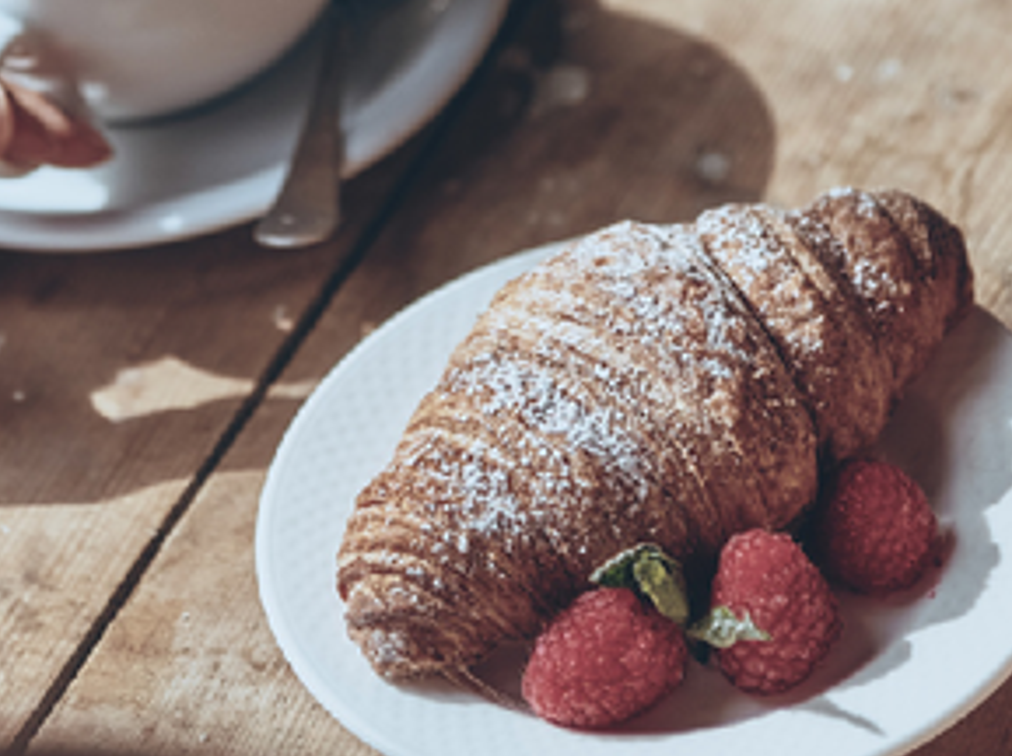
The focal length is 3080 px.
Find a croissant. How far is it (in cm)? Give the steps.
Position in the image: (642, 414)
Opposite edges: (341, 596), (950, 225)
Size in the image = sqrt((950 - 341)**2 + (596 - 225)**2) = 713 px
Real size ~ 13.4 cm
Depth = focal length * real size / size in the image = 3080 * 13.4 / 713 = 57.9 cm
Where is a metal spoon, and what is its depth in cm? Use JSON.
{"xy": [341, 26], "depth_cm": 70.1}
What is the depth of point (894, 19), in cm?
71.4
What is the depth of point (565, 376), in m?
0.581
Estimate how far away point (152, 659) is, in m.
0.610
